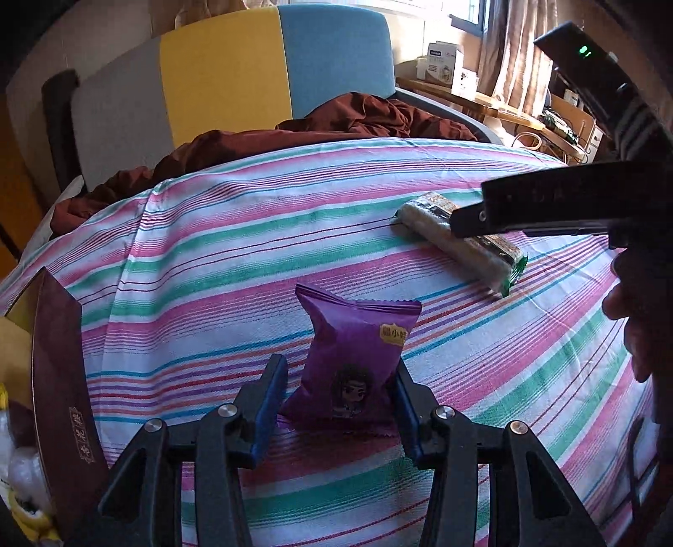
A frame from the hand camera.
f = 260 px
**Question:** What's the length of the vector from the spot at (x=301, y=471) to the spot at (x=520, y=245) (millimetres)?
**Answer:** As the crow flies, the spot at (x=301, y=471) to the spot at (x=520, y=245) is 245 millimetres.

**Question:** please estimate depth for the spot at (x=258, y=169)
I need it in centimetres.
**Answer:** From where the picture was taken, the spot at (x=258, y=169) is about 25.2 centimetres away.

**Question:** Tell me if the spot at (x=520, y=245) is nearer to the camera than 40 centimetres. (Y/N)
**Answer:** Y

